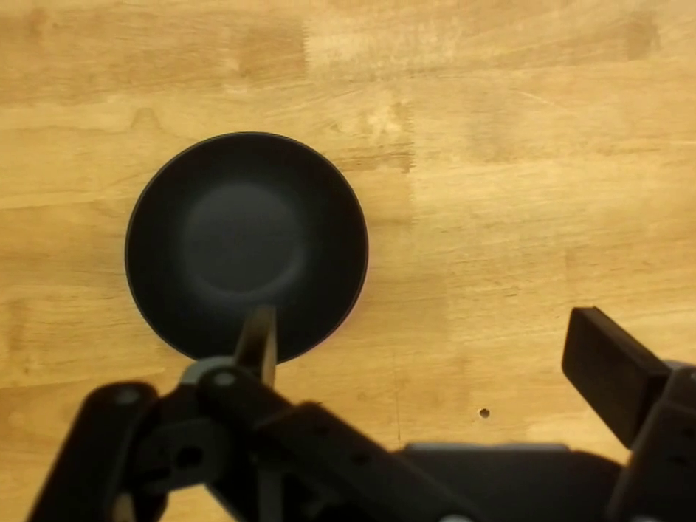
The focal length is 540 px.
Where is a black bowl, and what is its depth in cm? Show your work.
Pixel: (246, 240)
Endpoints: (125, 243), (368, 249)
Size in the image = √((368 - 125)² + (249 - 243)²) = 243 px
Real size ≈ 18.8 cm
Distance from the camera = focal length · real size / size in the image = 540 · 18.8 / 243 = 41.8 cm
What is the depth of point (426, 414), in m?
0.487
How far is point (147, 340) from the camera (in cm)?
47.0
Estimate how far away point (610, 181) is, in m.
0.463
